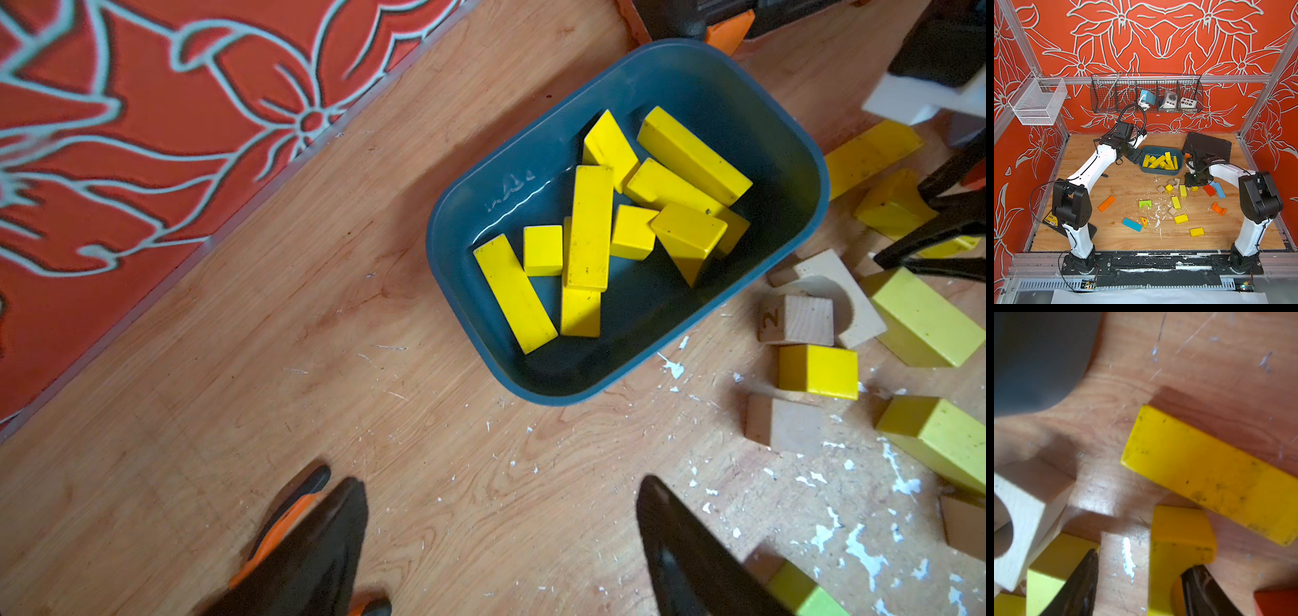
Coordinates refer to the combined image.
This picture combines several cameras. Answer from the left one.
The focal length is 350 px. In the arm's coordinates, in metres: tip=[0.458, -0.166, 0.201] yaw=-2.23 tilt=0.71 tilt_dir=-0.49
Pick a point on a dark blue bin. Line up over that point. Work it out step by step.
Dark blue bin: at (587, 384)
Where the gripper would land: (531, 423)
Error right in the picture ≈ 0.039 m
Error up in the picture ≈ 0.028 m
Picture right, in the arm's axes = (cos(yaw), sin(yaw)) = (cos(-2.23), sin(-2.23)) = (-0.612, -0.790)
Picture up, in the arm's axes = (-sin(yaw), cos(yaw)) = (0.790, -0.612)
Move = error right × picture right + error up × picture up = 0.039 × (-0.612, -0.790) + 0.028 × (0.790, -0.612) = (-0.002, -0.048) m
Target = tip + move = (0.458, -0.166) + (-0.002, -0.048) = (0.456, -0.214) m
Length of the move = √((-0.002)² + (-0.048)²) = 0.048 m
Already lined up (within 0.02 m)? 0.048 ≥ 0.02, so no
